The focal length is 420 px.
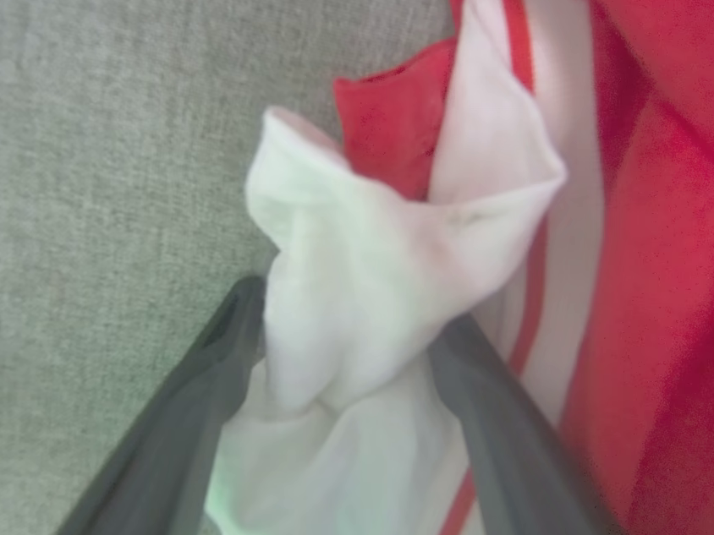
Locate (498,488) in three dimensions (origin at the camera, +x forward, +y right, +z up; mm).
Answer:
(63, 22, -34)

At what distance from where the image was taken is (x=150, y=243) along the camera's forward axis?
0.088 metres

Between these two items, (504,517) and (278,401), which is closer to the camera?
(504,517)

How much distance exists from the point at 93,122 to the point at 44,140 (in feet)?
0.037

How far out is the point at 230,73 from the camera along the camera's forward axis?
79 millimetres

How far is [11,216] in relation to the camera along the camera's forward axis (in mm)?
86

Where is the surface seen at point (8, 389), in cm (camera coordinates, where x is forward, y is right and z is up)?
(9.7, -8.4, -2.9)

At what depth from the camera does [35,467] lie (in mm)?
103

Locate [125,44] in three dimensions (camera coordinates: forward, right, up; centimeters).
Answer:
(7.7, -4.5, 4.3)

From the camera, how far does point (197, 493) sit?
0.218ft

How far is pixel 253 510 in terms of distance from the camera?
0.093 metres

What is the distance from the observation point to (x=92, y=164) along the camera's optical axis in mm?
83

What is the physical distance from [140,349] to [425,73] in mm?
87

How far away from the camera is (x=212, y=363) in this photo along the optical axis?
0.076m

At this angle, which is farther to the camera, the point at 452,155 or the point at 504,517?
the point at 452,155

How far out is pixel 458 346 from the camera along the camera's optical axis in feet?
0.272

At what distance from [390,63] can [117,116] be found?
0.181 feet

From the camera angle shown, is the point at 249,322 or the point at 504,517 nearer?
the point at 504,517

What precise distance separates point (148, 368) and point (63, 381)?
2.1 centimetres
